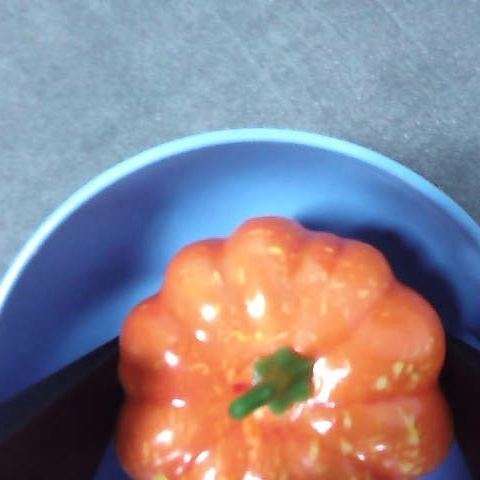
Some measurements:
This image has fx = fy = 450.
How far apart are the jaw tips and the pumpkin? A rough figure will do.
Something like 0.03 m.
